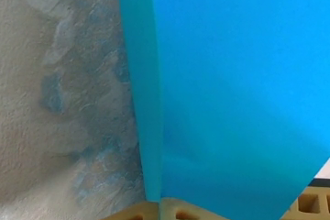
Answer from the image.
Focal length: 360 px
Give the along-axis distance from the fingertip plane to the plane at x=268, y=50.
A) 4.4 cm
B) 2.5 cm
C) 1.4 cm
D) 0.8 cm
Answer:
B)
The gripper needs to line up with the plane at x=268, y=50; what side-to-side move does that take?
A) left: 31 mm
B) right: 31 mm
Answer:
B)
